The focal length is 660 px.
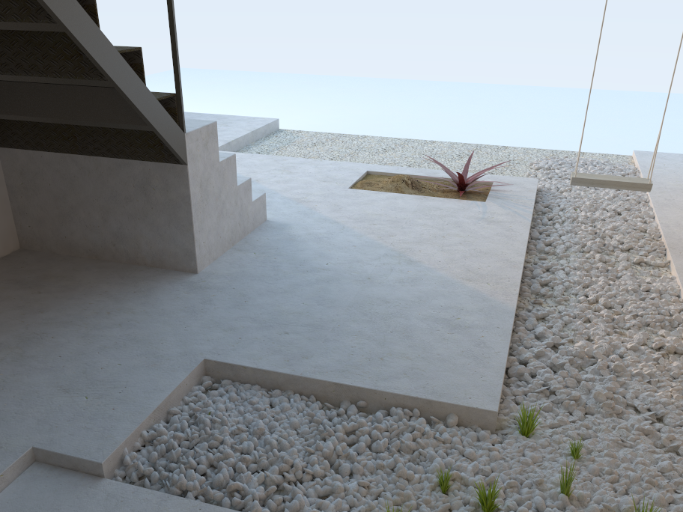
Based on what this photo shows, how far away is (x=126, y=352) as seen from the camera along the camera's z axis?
2741 millimetres

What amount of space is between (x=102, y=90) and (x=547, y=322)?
7.72 ft

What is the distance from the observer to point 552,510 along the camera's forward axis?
197 cm

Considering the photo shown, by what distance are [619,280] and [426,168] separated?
263cm

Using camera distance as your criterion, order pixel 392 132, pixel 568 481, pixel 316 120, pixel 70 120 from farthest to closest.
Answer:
pixel 316 120, pixel 392 132, pixel 70 120, pixel 568 481

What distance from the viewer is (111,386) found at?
2.50 meters

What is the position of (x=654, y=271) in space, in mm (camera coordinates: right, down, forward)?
(1811, 91, 3853)

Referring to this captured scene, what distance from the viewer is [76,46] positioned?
8.75 feet

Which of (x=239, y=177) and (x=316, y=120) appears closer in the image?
(x=239, y=177)

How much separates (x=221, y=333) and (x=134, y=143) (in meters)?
1.11

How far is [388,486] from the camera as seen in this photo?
210 centimetres

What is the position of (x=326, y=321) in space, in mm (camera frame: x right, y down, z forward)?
(-71, 301, 3025)

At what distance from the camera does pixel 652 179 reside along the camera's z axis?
5.62m

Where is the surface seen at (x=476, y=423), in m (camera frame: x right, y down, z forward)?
(0.50, 0.62, 2.42)

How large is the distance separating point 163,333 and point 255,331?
0.40 m

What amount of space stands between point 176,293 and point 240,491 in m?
1.44

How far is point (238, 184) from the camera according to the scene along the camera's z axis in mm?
3900

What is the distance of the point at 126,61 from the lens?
2.92 meters

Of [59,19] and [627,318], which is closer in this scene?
[59,19]

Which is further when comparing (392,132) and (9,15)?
(392,132)

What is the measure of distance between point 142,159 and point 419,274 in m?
1.53

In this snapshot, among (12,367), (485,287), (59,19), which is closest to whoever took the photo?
(59,19)

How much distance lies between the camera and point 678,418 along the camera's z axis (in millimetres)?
2494
